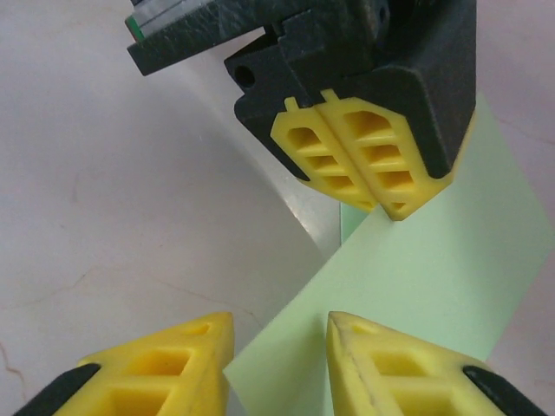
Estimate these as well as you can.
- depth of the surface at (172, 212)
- 14.0 centimeters.
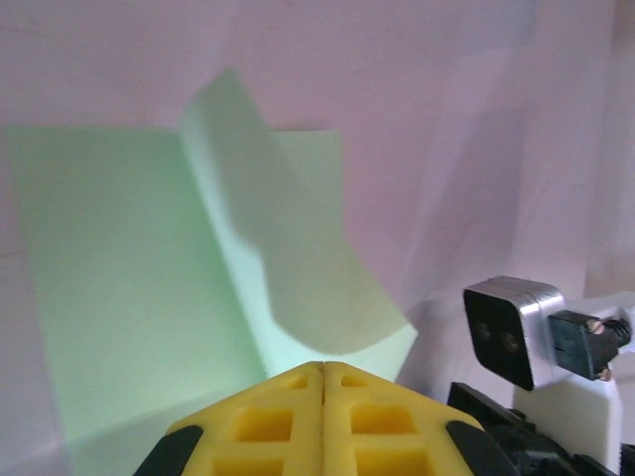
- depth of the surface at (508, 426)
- 16.8 centimeters.
